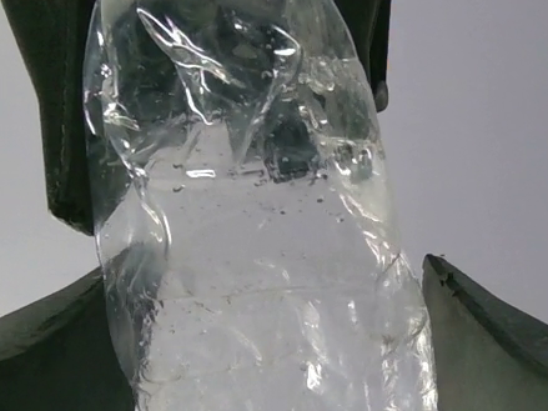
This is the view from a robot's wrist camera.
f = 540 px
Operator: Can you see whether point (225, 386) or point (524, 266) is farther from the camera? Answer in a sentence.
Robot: Between point (225, 386) and point (524, 266), the one lying at greater depth is point (524, 266).
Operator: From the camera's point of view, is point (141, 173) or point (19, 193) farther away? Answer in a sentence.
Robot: For point (19, 193) versus point (141, 173), the deeper object is point (19, 193).
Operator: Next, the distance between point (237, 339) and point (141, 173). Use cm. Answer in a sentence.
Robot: The vector from point (237, 339) to point (141, 173) has a length of 3.8cm.
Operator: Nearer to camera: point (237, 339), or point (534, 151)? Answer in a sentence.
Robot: Checking point (237, 339) against point (534, 151), the one with less depth is point (237, 339).
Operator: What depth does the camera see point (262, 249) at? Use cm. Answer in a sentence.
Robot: Point (262, 249) has a depth from the camera of 10.1cm.
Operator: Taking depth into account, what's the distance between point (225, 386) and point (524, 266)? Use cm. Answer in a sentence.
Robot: distance from point (225, 386) to point (524, 266) is roughly 59.3cm
